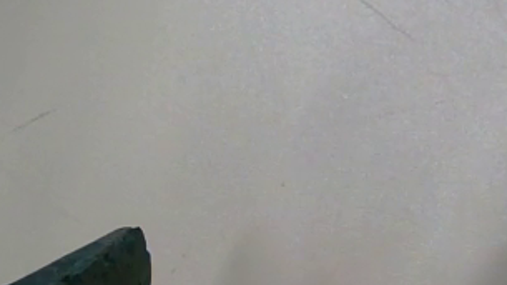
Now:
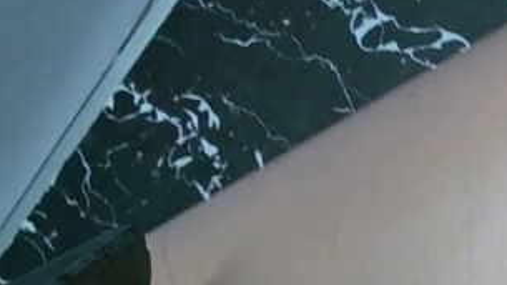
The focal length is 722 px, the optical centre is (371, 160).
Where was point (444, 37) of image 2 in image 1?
out of view
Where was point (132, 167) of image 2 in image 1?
out of view
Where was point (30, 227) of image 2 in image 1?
out of view
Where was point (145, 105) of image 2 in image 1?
out of view
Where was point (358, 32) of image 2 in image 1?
out of view
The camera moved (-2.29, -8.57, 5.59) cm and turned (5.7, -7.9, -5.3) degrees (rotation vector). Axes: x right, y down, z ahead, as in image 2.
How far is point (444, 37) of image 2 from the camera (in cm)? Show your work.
Same point in image 1: out of view, so can't triangulate
Depth by eye ≈ 42.0 cm
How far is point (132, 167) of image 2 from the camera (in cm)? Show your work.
Same point in image 1: out of view, so can't triangulate
Depth by eye ≈ 46.8 cm
